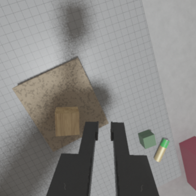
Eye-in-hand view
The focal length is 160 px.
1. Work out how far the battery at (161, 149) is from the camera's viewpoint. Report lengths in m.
It's roughly 0.332 m from the lens.
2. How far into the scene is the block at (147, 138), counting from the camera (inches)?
That's 12.0 in.
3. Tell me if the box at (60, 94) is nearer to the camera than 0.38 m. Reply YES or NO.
YES
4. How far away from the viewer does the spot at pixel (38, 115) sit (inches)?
Roughly 9.9 in from the viewpoint.
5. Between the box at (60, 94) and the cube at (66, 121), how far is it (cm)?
approx 4.6 cm
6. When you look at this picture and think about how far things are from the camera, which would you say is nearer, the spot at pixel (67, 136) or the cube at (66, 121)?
The cube at (66, 121).
